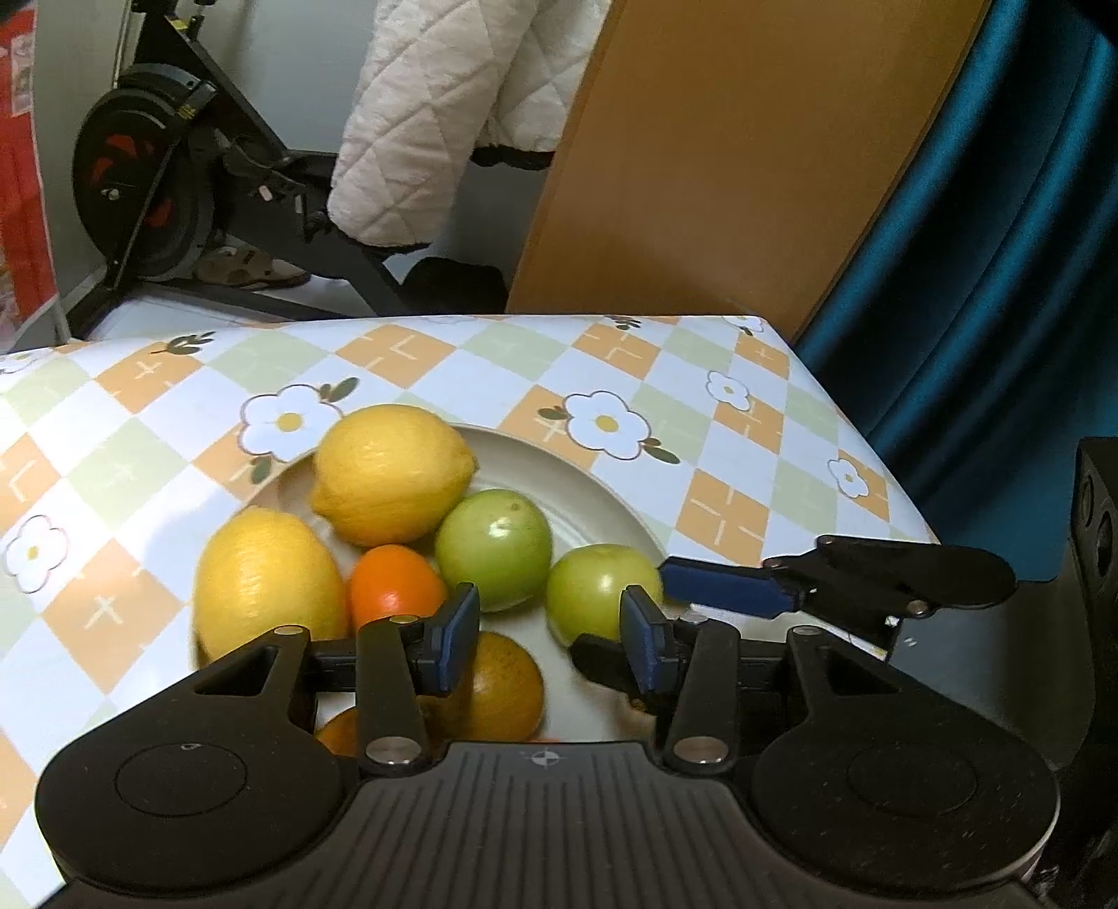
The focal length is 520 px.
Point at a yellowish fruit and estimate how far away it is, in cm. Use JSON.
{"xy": [393, 468], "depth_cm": 18.5}
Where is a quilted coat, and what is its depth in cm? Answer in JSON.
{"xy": [455, 77], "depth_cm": 44.4}
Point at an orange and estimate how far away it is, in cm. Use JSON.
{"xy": [393, 579], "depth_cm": 17.3}
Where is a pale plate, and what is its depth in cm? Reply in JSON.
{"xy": [584, 512], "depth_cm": 24.4}
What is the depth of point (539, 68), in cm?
48.2
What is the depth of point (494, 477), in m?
0.246
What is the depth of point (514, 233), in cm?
109.4
